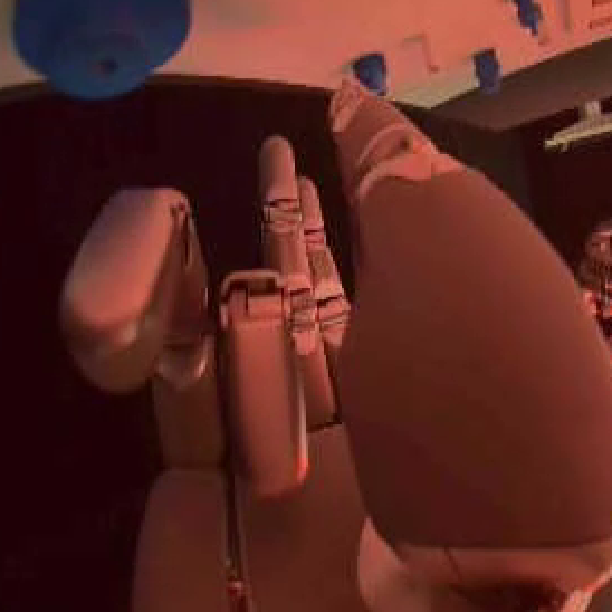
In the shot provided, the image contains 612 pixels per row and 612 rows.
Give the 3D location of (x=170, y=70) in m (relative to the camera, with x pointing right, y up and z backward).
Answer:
(-0.075, 0.091, -0.131)

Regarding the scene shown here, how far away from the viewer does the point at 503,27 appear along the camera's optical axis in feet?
0.424

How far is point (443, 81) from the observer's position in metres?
0.216

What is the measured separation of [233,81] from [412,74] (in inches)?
5.43

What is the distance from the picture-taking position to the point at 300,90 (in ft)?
0.635

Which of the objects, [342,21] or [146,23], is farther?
[342,21]

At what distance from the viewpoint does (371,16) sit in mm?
120

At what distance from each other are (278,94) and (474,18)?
5.43 inches

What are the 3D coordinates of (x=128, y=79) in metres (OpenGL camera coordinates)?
(-0.068, 0.059, -0.088)

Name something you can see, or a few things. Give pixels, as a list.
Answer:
- blue toothed wheel (99,10)

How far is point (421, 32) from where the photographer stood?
0.137 metres

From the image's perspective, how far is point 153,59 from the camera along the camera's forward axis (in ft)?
0.280

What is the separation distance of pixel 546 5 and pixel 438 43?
0.075 metres

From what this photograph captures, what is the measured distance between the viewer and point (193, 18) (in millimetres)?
100

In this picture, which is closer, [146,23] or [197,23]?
[146,23]

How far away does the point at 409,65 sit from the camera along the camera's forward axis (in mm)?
180

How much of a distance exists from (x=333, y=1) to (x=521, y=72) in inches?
9.33
